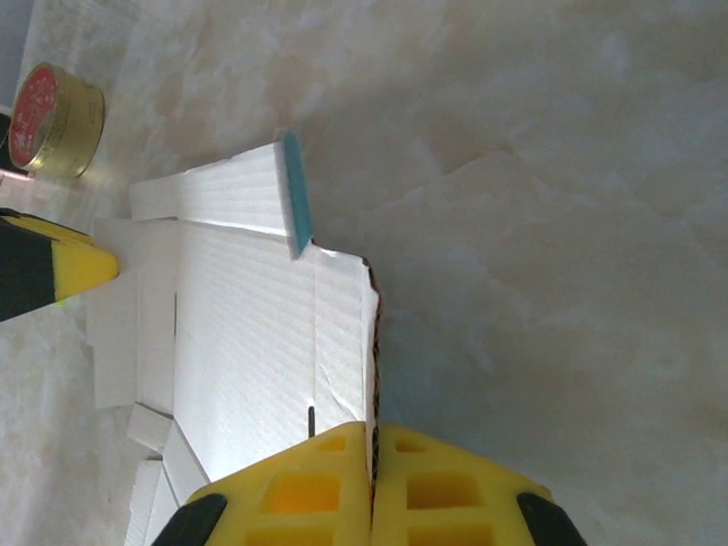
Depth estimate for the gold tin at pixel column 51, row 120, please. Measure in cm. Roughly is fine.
I'd estimate 38 cm.
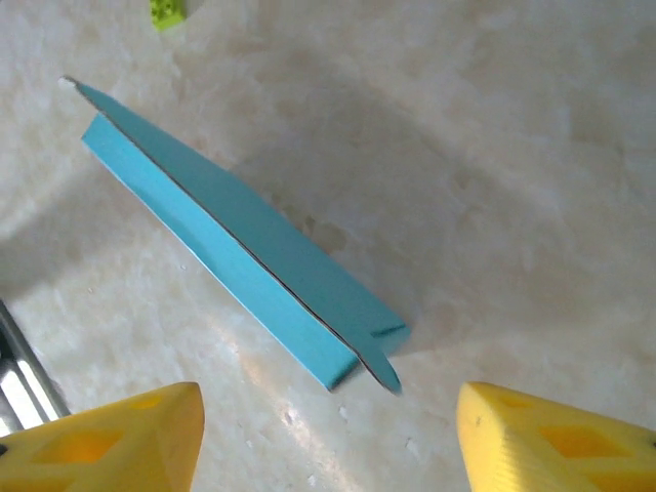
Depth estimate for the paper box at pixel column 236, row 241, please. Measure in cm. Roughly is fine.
I'd estimate 17 cm.
